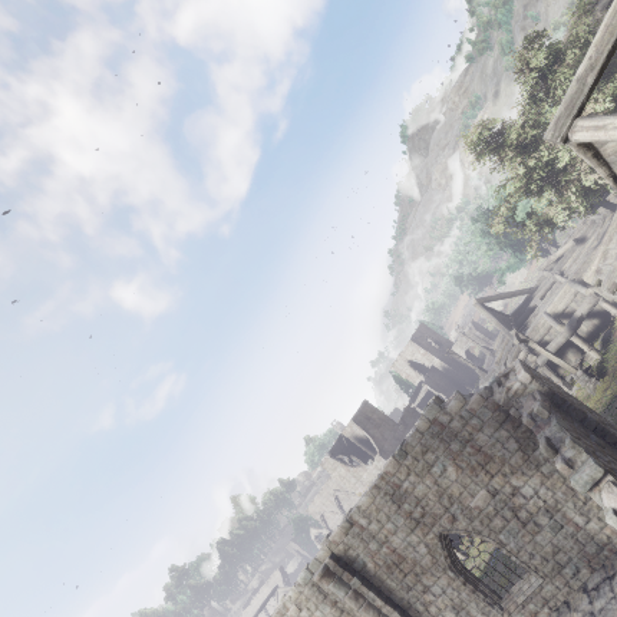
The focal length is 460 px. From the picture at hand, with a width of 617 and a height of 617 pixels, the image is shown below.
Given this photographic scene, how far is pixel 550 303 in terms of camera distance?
85.4ft

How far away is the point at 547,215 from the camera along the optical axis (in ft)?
72.7

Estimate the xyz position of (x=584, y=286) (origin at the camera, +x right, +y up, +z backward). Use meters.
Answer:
(14.69, 1.17, -23.44)

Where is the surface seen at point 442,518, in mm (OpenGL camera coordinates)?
(4630, -7126, -15306)

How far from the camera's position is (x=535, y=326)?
1034 inches

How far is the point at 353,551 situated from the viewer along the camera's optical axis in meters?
16.7

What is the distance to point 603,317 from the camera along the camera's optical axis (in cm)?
2481

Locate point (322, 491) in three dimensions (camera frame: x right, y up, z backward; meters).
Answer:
(1.92, -21.66, -54.25)

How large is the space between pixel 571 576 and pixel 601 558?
110 cm

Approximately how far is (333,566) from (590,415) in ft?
33.7

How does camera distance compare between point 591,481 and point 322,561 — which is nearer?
point 591,481

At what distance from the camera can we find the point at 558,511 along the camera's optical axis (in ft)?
45.7

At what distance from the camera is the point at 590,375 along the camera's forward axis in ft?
71.5

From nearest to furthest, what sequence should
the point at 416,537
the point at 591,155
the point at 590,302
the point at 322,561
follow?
1. the point at 591,155
2. the point at 416,537
3. the point at 322,561
4. the point at 590,302

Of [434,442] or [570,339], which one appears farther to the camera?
[570,339]

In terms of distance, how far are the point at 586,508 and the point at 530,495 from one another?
1.61m

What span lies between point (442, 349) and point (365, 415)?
22.1 m

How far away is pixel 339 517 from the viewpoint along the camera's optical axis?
54782 mm

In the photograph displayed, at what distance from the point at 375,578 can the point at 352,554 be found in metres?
1.19

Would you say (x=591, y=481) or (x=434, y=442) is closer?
(x=591, y=481)

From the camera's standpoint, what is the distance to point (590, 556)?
1379 cm

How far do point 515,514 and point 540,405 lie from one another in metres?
4.52

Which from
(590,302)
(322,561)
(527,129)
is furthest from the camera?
(590,302)
